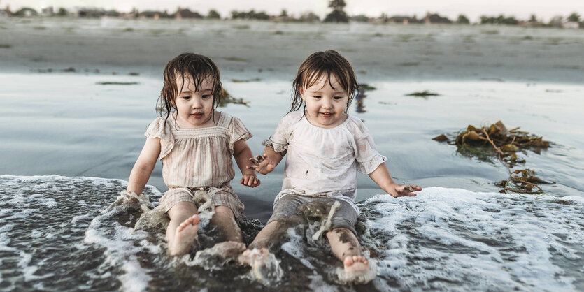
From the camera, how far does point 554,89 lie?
8852 mm

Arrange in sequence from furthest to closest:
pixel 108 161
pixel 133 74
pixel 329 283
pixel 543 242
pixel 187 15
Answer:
1. pixel 187 15
2. pixel 133 74
3. pixel 108 161
4. pixel 543 242
5. pixel 329 283

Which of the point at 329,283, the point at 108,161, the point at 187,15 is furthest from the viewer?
the point at 187,15

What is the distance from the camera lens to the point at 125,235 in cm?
259

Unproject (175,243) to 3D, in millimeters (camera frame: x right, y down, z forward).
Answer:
(-584, 487, 2262)

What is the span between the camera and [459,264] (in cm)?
238

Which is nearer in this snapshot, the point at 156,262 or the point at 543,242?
the point at 156,262

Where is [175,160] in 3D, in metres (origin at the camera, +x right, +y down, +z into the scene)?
(-0.75, 0.09, 2.93)

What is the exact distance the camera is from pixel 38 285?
203 cm

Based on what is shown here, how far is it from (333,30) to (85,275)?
25063 millimetres

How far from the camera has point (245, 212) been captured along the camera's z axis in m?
3.12

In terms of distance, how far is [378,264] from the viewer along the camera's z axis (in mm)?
2326

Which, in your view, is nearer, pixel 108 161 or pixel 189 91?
pixel 189 91

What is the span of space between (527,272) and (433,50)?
1371 cm

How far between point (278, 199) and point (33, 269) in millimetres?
1428

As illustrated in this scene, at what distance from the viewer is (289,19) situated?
36281 millimetres

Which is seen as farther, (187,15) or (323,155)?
(187,15)

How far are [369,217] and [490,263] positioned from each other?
2.74 ft

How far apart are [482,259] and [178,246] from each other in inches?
63.4

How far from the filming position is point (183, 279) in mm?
2076

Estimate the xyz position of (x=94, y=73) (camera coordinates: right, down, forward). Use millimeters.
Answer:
(-3860, -1425, 8828)

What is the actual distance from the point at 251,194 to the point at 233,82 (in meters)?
5.14

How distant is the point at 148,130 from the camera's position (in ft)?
9.58
